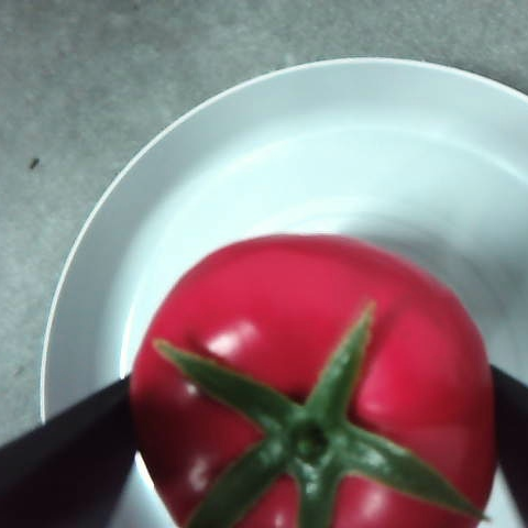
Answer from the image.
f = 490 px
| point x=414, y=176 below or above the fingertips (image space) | above |
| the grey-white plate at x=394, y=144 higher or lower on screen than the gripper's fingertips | higher |
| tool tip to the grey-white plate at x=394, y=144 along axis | 2.1 in |
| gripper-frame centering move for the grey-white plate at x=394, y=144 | right: 0.9 in, up: 2.0 in |
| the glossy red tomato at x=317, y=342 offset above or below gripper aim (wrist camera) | up: 0.9 in |
